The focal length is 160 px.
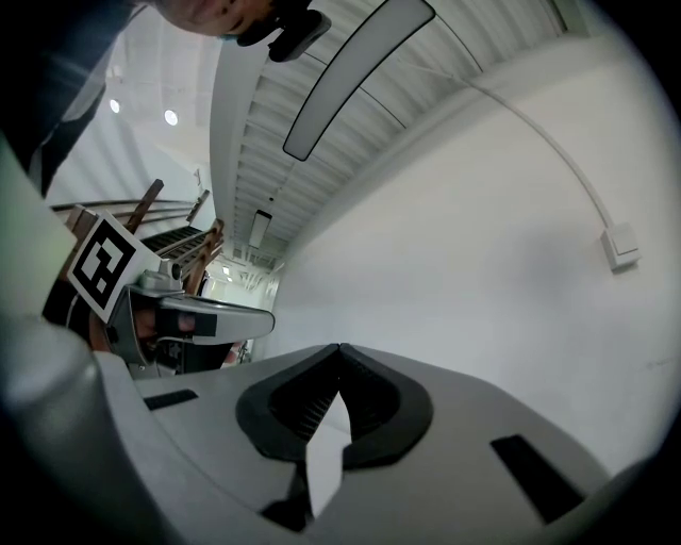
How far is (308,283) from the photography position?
4.367 ft

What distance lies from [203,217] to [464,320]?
16.743 ft

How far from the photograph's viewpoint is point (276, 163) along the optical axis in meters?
1.26

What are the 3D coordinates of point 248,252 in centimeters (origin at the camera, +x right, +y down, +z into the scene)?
(-202.5, -35.6, 319.3)

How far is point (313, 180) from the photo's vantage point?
1428 millimetres

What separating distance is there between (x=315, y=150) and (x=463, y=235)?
1264 mm

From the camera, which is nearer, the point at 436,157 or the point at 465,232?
the point at 465,232

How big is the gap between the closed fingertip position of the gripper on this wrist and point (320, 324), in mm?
874

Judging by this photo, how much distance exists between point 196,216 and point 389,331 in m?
4.91

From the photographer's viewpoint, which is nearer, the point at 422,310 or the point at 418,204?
the point at 422,310

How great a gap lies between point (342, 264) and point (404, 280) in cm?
47.1

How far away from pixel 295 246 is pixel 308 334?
154.6cm

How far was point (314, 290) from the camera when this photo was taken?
3.848 ft

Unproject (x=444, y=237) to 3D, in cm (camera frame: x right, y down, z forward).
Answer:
(31.9, -9.8, 44.8)

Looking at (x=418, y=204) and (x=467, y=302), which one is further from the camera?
(x=418, y=204)

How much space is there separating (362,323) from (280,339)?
4.032ft

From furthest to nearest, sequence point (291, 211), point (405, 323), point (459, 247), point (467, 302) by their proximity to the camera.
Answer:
point (291, 211) > point (405, 323) > point (459, 247) > point (467, 302)

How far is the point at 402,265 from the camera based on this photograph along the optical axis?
1.845ft

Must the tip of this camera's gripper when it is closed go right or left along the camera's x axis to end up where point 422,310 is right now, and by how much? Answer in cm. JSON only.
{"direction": "right", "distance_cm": 24.7}

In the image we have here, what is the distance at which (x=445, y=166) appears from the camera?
50.4 cm

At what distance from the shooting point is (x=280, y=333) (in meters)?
1.58

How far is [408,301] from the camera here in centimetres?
49.5

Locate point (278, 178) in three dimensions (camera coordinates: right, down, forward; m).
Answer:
(-0.638, -0.913, 1.427)

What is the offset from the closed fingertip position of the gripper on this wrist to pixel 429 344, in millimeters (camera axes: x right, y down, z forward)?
(246, 152, 278)

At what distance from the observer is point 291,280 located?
1840 millimetres

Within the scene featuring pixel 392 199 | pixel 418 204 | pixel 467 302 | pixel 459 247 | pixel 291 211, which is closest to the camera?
pixel 467 302

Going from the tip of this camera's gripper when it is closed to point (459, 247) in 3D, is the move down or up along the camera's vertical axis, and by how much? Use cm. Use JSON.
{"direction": "up", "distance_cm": 11.5}
